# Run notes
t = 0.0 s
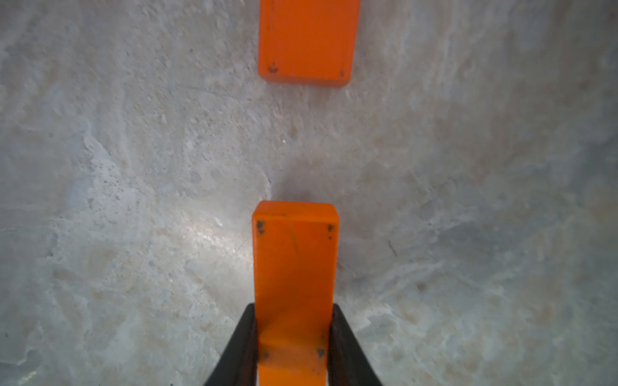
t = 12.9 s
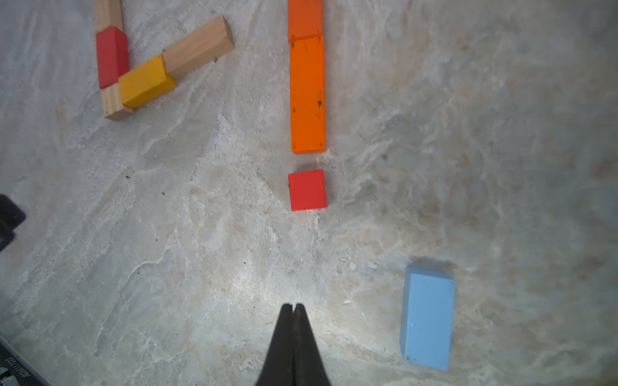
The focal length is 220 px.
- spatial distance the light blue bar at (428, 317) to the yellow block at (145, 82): 33 cm
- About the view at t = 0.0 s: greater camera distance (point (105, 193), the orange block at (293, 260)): Point (105, 193)
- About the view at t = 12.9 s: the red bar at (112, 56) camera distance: 24 cm
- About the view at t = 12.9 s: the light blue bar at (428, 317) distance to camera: 16 cm
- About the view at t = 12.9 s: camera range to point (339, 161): 19 cm
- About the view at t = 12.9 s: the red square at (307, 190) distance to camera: 19 cm
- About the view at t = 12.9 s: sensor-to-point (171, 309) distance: 23 cm
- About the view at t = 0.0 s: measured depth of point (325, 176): 9 cm
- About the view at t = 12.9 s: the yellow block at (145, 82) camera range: 23 cm
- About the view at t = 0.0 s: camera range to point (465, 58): 8 cm
